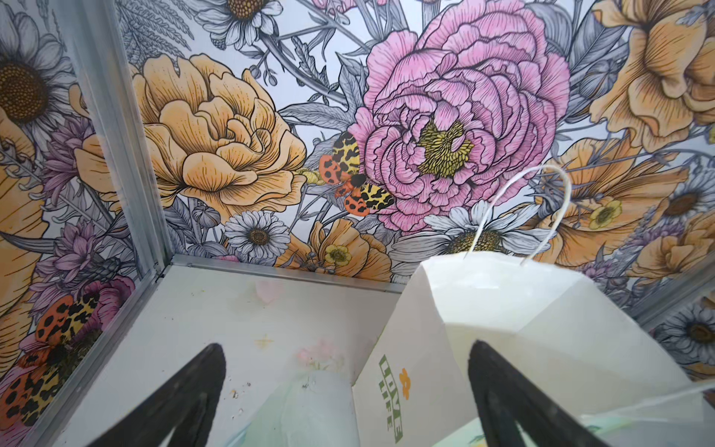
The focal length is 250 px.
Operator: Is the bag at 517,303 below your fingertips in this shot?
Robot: No.
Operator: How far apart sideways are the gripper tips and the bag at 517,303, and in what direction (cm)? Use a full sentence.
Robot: Lining my fingers up with the bag at 517,303 takes a sideways move of 21 cm to the right.
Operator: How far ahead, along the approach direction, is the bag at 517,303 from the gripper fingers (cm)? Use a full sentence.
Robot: Looking down the gripper's axis, the fingertips are behind the bag at 517,303 by 17 cm.
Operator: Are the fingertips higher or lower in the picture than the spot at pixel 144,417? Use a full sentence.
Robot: The fingertips are higher in the picture.
